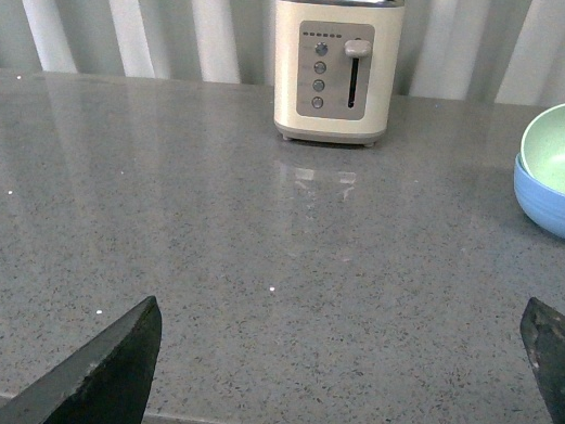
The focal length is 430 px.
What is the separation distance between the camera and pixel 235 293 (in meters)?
0.330

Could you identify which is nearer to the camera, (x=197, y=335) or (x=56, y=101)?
(x=197, y=335)

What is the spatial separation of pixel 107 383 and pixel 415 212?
404 mm

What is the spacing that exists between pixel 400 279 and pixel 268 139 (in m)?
0.330

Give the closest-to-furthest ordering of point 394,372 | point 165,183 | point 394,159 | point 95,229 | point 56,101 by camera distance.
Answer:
point 394,372, point 95,229, point 165,183, point 394,159, point 56,101

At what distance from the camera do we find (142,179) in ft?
1.631

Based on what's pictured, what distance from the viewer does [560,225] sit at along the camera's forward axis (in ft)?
1.237

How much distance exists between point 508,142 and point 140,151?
0.518 m

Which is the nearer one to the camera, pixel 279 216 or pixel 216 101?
pixel 279 216

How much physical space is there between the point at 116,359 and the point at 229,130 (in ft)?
1.911

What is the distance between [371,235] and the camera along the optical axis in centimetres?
40.2

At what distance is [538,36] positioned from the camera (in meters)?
0.714

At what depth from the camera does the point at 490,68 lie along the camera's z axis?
76.6cm

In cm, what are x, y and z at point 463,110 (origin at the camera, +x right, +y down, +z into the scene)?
(32.2, -18.1, 75.9)

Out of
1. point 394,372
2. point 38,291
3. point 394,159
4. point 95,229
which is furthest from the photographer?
point 394,159

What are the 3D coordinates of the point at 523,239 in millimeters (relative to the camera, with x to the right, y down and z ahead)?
(227, 26, 399)

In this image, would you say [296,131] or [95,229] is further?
[296,131]

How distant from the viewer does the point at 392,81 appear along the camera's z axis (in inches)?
20.94

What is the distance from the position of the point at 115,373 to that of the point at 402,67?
79.4 centimetres

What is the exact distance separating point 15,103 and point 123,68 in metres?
0.213

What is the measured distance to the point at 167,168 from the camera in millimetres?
521

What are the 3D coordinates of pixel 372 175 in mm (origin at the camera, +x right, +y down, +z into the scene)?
(108, -44, 516)

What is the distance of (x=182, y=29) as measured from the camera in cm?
81.1
